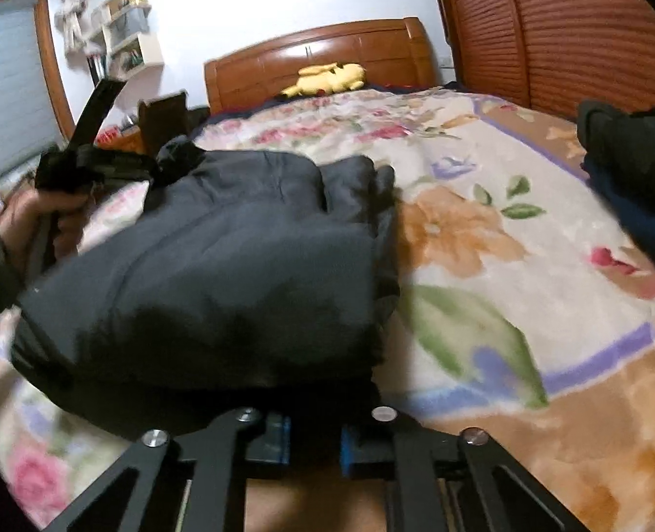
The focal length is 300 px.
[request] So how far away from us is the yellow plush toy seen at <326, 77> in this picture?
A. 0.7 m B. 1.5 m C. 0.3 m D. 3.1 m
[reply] B. 1.5 m
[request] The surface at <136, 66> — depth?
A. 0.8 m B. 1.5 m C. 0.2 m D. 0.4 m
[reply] B. 1.5 m
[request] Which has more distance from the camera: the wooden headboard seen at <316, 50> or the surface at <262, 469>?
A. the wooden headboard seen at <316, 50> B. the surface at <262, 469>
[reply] A. the wooden headboard seen at <316, 50>
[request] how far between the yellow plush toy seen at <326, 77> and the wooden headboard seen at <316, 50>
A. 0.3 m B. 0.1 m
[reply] A. 0.3 m
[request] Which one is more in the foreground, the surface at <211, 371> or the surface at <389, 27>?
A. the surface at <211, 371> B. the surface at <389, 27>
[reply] A. the surface at <211, 371>
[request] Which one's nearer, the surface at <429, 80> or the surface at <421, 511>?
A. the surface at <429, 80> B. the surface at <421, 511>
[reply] B. the surface at <421, 511>
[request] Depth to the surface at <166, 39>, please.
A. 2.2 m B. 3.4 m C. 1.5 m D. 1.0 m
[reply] C. 1.5 m
